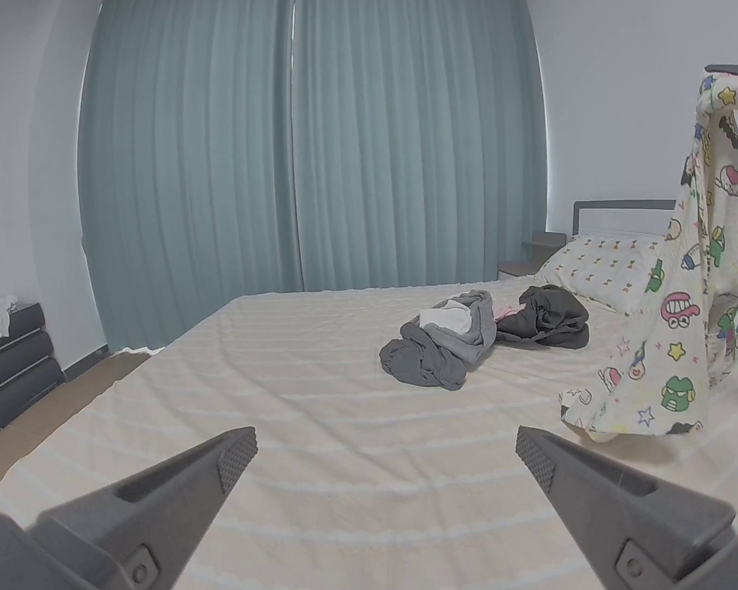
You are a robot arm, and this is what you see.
[request] How far off is the spot at pixel column 467, row 489 from whoever took this picture?
A. 0.04 meters
B. 0.32 meters
C. 0.16 meters
D. 0.08 meters
[reply] B. 0.32 meters
[request] how far is the spot at pixel column 501, row 97 from the spot at pixel column 305, row 300 in real life
A. 3.19 meters
B. 5.72 meters
C. 1.78 meters
D. 10.26 meters
[reply] C. 1.78 meters
[request] How far off is the spot at pixel column 631, row 271 from whoever took this picture?
A. 0.49 meters
B. 0.85 meters
C. 1.48 meters
[reply] B. 0.85 meters
[request] At what distance from the camera does the spot at pixel column 344, row 150 appear?
A. 2.35 meters
B. 1.50 meters
C. 3.69 meters
[reply] B. 1.50 meters
[request] From this vantage point, how far off is the spot at pixel column 446, row 250?
A. 0.47 meters
B. 3.21 meters
C. 0.89 meters
D. 1.69 meters
[reply] D. 1.69 meters
[request] What's the camera depth reading for the spot at pixel column 472, row 190?
A. 2.81 meters
B. 1.61 meters
[reply] B. 1.61 meters
[request] Work out how far the spot at pixel column 501, row 97 is from the camera's viewpoint.
A. 2.12 meters
B. 1.48 meters
C. 1.04 meters
[reply] B. 1.48 meters
